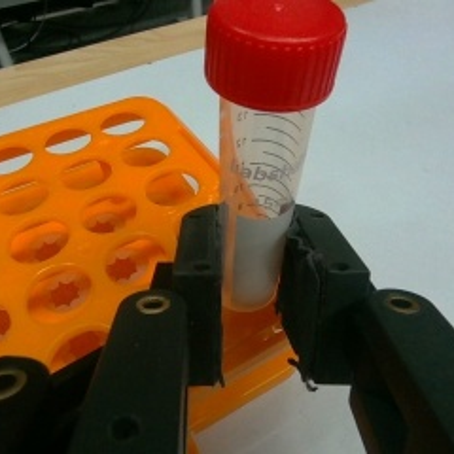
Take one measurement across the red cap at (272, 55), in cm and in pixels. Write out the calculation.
Physical size ≈ 1.7 cm
Endpoints: (207, 55), (339, 55)
Size in the image = 339 - 207 = 132 px
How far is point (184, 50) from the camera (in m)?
0.348
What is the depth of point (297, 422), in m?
0.134
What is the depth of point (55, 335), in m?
0.103
